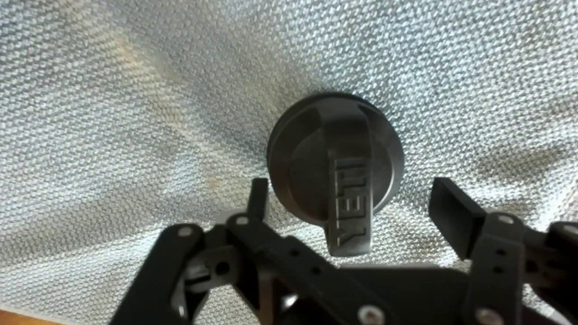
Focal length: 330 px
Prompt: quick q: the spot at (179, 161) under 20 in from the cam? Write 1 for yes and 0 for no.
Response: 1

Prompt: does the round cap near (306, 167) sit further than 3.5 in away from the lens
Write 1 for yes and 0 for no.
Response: 1

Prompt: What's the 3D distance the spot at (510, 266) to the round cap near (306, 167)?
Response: roughly 3.7 in

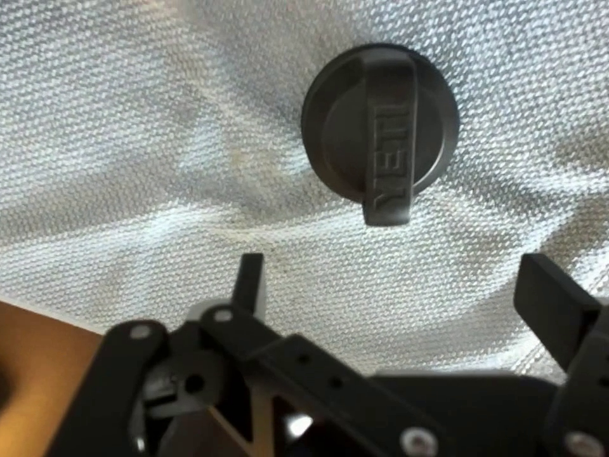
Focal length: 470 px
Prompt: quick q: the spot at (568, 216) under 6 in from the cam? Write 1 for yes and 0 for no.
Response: 0

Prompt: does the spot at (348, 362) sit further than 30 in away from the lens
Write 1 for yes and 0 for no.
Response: 0

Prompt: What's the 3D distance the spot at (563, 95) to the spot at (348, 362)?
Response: roughly 8.7 in

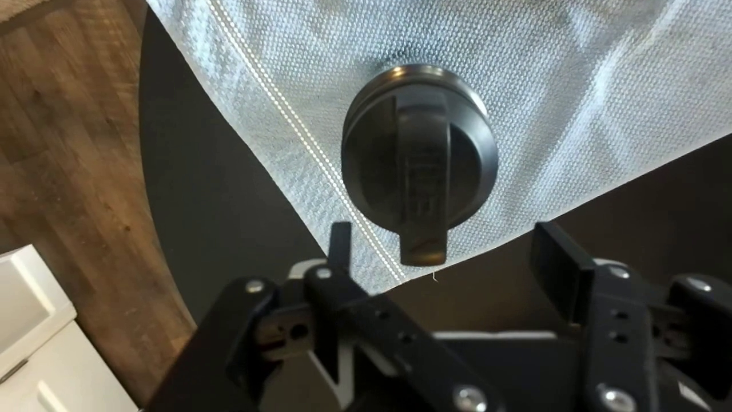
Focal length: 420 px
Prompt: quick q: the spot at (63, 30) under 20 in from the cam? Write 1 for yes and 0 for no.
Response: 0

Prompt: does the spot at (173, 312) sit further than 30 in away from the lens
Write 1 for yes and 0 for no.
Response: 1

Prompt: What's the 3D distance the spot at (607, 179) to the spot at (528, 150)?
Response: roughly 3.5 in

